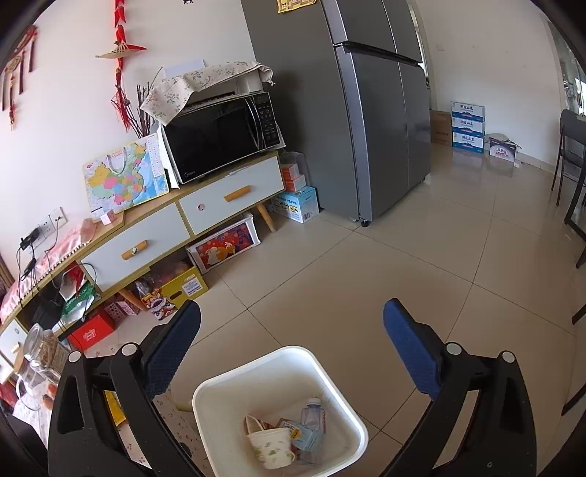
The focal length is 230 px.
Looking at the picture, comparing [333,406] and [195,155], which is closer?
[333,406]

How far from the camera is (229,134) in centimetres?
78.0

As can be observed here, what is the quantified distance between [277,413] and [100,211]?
3.401 ft

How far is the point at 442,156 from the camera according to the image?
5.630 feet

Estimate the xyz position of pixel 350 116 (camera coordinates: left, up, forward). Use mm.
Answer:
(-226, 482, 774)

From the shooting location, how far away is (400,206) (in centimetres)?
113.3

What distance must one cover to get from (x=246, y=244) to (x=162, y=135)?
0.64m

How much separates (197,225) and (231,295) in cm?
31.7

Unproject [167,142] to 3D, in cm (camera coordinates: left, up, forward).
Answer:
(43.7, 33.7, 64.3)

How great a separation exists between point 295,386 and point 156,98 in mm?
926

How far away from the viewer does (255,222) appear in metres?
1.18

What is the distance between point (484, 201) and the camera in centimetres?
100.1

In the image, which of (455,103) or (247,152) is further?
(455,103)

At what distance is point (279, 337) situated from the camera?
66.4 cm

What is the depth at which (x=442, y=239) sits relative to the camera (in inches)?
33.49

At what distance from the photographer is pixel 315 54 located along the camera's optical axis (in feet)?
2.27

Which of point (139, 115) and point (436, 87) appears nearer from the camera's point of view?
point (139, 115)
